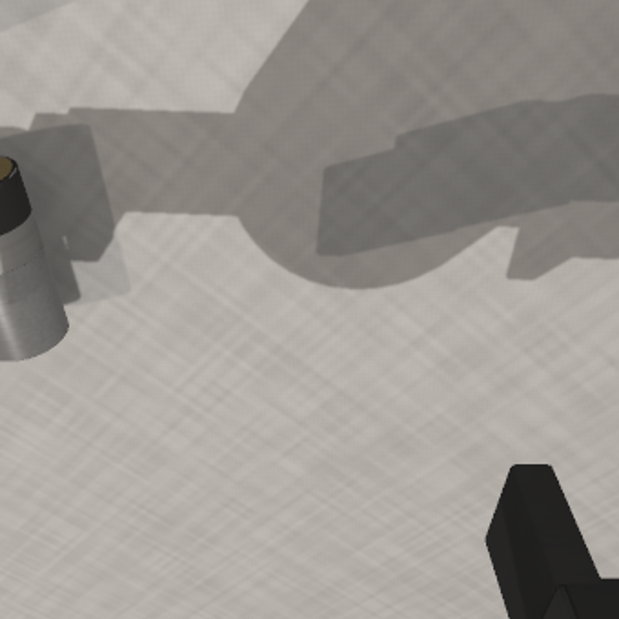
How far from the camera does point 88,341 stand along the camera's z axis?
0.744 feet

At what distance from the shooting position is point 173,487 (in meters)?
0.265

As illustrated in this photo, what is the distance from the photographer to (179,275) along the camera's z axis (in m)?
0.214

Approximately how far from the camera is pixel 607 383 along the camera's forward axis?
0.241m

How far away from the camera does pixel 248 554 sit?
289 mm

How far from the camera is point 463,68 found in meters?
0.185

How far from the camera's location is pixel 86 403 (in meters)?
0.241

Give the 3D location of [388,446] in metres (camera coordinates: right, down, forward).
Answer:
(0.027, 0.048, 0.256)

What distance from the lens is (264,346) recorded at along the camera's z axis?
230mm

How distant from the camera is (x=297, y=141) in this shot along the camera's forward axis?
0.633ft

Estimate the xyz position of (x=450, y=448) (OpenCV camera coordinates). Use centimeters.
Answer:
(4.8, 4.8, 25.7)

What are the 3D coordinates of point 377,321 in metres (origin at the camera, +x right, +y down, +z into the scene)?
(0.020, 0.004, 0.226)
